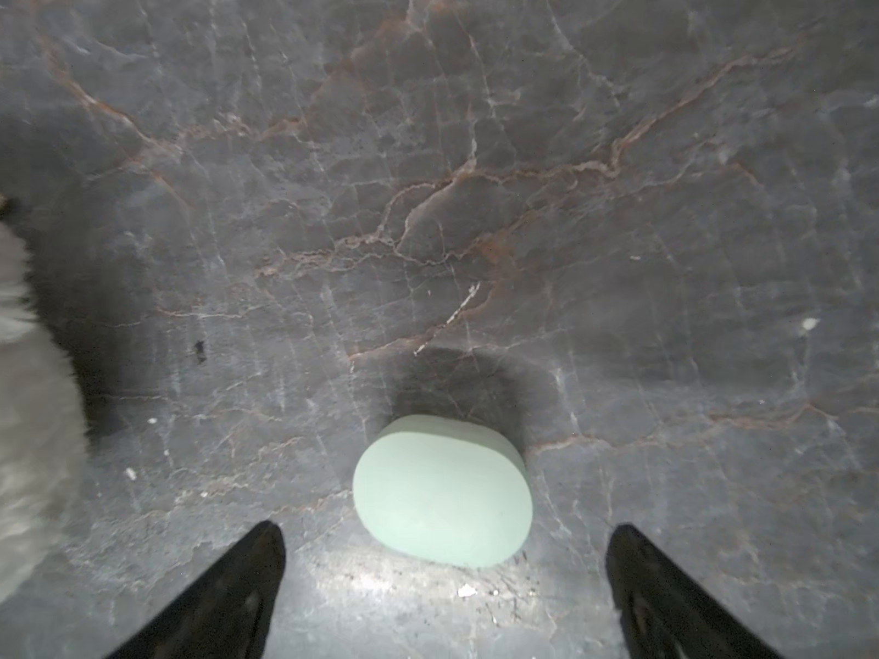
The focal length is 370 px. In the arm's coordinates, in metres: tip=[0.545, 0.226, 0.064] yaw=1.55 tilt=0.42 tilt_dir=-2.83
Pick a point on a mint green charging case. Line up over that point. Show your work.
Mint green charging case: pixel (441, 490)
Spot straight below the gripper: (454, 494)
Gap right in the image ≈ -0.004 m
Gap up in the image ≈ 0.001 m
Image right, in the arm's axes = (cos(yaw), sin(yaw)) = (cos(1.55), sin(1.55)) = (0.021, 1.000)
Image up, in the arm's axes = (-sin(yaw), cos(yaw)) = (-1.000, 0.021)
Move = gap right × image right + gap up × image up = -0.004 × (0.021, 1.000) + 0.001 × (-1.000, 0.021) = (-0.001, -0.004) m
New position = tip + move = (0.545, 0.226) + (-0.001, -0.004) = (0.544, 0.222) m
Distance to move = √((-0.001)² + (-0.004)²) = 0.004 m
Lined up to begin with (within 0.02 m)? 0.004 < 0.02, so yes
